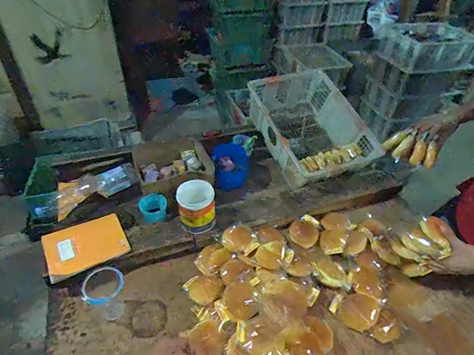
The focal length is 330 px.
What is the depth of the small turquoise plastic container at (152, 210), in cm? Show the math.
Edge pixels: (152, 192), (152, 223)
True size: about 9.9 cm
Size in pixels = 223 - 192 = 31 px
Depth = focal length * true size / size in pixels = 330 * 9.9 / 31 = 105.4 cm
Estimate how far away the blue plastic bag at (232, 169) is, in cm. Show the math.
Edge pixels: (229, 142), (229, 190)
True size: about 18.4 cm
Size in pixels = 190 - 142 = 48 px
Depth = focal length * true size / size in pixels = 330 * 18.4 / 48 = 126.5 cm
